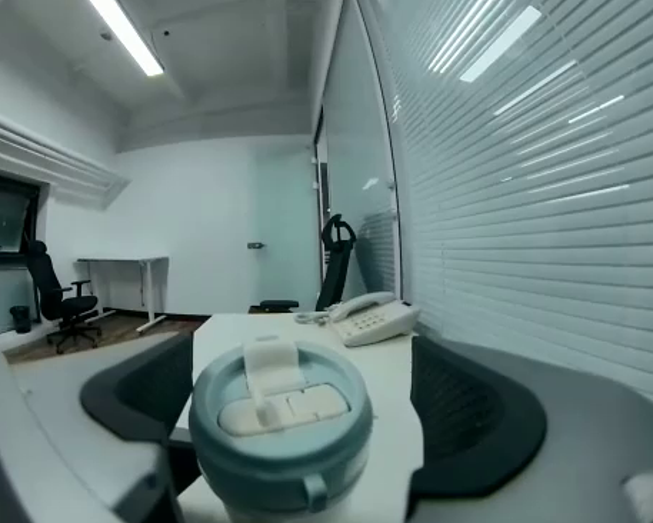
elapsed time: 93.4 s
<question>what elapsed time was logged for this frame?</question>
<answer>The logged elapsed time is 93.4 s.</answer>
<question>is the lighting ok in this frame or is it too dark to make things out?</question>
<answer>Lighting is fine, the room is bright enough to make things out, with some glare from the ceiling lights on the glass.</answer>
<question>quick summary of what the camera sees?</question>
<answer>A wide-angle view of a white-walled office with a lidded cup up close on a white desk, a desk phone behind it, black office chairs, and a glass partition with blinds on the right.</answer>
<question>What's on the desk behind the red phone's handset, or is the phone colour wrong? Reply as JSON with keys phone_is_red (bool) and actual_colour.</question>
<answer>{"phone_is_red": false, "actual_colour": "white"}</answer>
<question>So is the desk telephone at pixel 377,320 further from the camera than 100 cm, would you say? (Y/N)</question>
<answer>N</answer>
